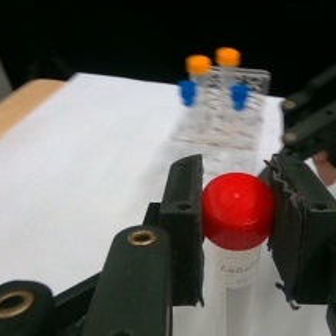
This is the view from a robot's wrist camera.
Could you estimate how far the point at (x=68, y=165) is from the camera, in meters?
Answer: I'd estimate 0.421 meters.
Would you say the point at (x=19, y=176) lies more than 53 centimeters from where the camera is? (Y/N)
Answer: N
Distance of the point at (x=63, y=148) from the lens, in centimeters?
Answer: 44.9 centimeters from the camera.
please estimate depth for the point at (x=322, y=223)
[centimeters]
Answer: The depth is 7.0 centimeters.
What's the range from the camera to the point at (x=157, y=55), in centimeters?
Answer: Looks like 111.5 centimeters.
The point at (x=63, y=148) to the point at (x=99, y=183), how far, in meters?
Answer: Close to 0.089 meters.
